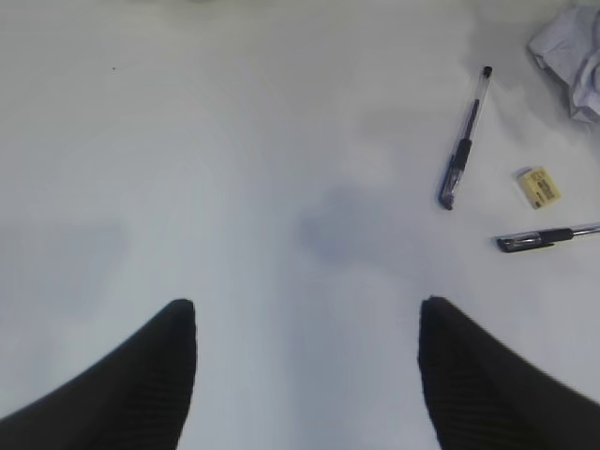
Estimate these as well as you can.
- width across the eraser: 2.4 cm.
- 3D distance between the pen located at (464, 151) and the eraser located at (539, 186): 7.1 cm.
